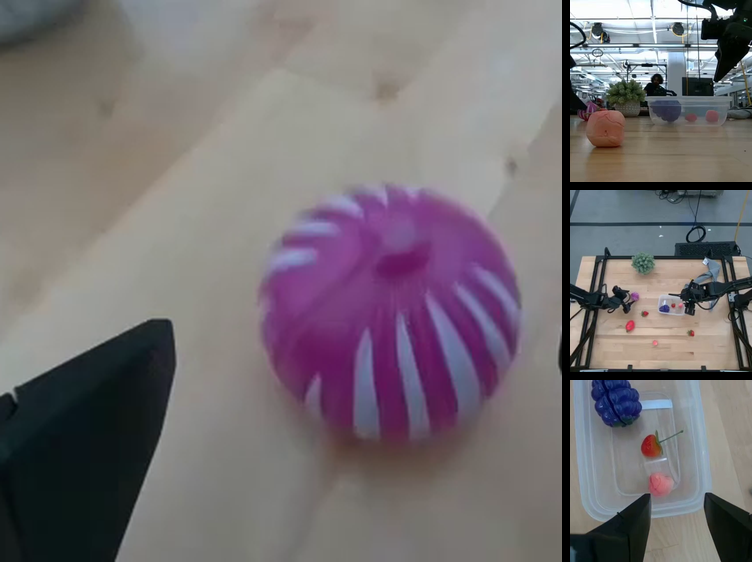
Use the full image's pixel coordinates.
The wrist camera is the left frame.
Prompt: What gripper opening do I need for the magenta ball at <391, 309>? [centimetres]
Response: 5.1cm

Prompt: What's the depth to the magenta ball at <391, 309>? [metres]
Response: The magenta ball at <391, 309> sits about 0.104m away.

